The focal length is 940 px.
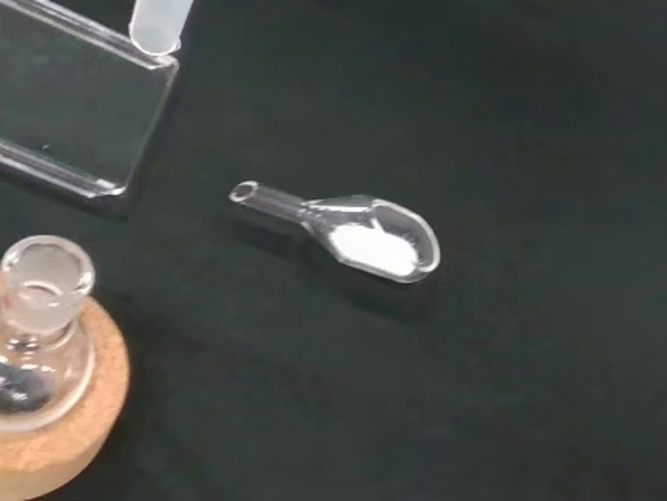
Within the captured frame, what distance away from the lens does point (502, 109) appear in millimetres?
582

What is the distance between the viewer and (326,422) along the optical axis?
1.342 feet

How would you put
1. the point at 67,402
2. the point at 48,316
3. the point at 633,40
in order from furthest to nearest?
the point at 633,40 → the point at 67,402 → the point at 48,316

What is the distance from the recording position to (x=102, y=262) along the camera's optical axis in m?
0.408

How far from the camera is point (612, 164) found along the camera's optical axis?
1.956 feet

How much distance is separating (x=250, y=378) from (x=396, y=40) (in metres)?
0.261

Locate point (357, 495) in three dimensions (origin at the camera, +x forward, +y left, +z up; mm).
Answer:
(397, -10, -102)

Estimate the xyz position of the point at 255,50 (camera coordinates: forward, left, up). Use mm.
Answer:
(519, 43, 111)

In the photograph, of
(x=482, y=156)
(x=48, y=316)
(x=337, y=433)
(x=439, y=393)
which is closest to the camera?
(x=48, y=316)

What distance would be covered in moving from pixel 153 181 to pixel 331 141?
0.352 feet

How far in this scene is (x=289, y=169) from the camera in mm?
481

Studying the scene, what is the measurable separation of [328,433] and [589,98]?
1.094 feet

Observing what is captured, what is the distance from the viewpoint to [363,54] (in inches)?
21.87

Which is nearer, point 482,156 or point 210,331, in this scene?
point 210,331

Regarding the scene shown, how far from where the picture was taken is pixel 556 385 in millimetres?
475

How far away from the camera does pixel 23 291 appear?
0.949 feet

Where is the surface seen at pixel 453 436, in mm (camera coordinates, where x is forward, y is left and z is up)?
(432, -54, -85)

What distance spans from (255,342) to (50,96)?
151 mm

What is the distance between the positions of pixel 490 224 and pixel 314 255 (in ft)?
0.382

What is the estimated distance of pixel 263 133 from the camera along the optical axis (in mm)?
487

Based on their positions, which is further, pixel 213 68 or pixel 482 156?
pixel 482 156

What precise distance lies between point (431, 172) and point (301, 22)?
119mm

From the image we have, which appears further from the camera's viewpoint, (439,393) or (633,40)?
(633,40)
